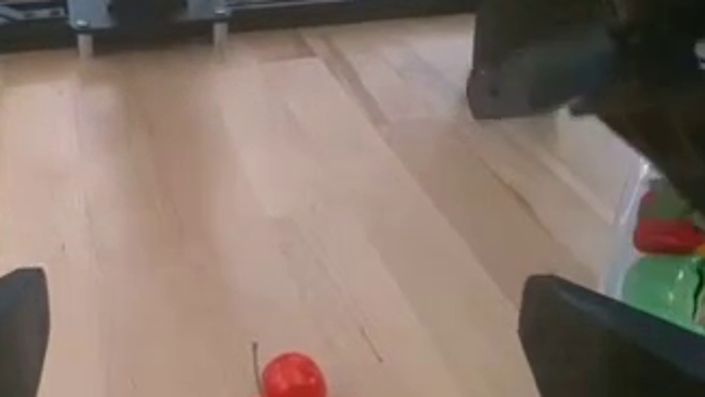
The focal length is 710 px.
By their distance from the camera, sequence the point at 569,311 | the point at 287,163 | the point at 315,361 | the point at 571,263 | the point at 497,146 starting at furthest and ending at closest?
1. the point at 497,146
2. the point at 287,163
3. the point at 571,263
4. the point at 315,361
5. the point at 569,311

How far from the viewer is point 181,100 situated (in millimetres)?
482

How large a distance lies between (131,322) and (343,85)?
0.885 feet

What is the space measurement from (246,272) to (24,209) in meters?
0.133

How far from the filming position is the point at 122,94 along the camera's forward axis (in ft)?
1.585

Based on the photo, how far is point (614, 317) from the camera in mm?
94

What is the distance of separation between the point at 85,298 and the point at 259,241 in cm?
9.4

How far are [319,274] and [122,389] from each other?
114 millimetres

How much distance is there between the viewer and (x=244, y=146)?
0.441 metres

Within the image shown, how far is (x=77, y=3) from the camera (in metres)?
0.535

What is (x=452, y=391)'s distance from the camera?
30.3 centimetres

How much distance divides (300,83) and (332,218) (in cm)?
16.1

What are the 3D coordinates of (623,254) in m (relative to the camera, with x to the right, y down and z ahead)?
(0.122, 0.026, 0.353)

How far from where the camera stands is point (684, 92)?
27.9cm

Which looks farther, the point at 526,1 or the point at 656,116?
the point at 526,1

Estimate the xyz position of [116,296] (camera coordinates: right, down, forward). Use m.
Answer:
(-0.113, 0.047, 0.322)

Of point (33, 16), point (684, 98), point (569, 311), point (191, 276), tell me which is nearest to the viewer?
point (569, 311)

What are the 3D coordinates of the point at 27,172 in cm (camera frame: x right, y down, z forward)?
(-19.4, -1.6, 39.5)

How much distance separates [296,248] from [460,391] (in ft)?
0.364

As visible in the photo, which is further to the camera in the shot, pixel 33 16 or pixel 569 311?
pixel 33 16

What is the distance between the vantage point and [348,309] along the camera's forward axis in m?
0.334

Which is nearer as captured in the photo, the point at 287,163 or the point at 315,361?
the point at 315,361

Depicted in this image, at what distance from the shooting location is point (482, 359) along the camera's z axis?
1.051ft
